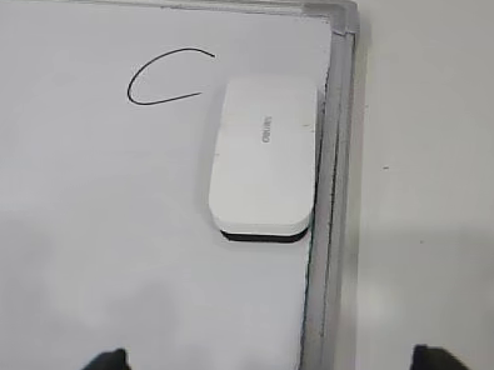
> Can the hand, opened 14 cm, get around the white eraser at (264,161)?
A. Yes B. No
A
